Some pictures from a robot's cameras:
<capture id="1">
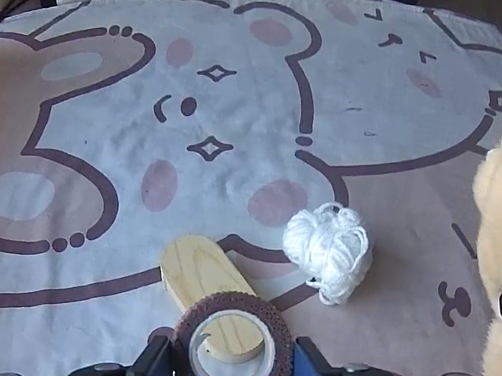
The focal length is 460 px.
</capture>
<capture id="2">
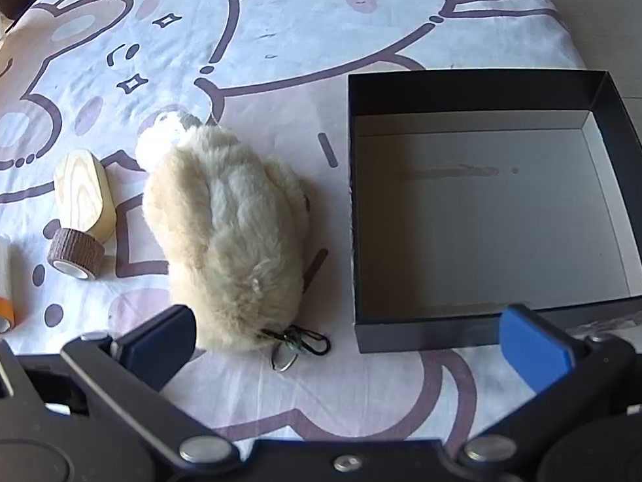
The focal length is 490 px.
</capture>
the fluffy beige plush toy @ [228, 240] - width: 0.104 m.
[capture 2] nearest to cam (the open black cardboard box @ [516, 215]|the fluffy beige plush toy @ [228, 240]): The fluffy beige plush toy.
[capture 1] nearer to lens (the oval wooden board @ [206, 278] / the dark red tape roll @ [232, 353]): The dark red tape roll.
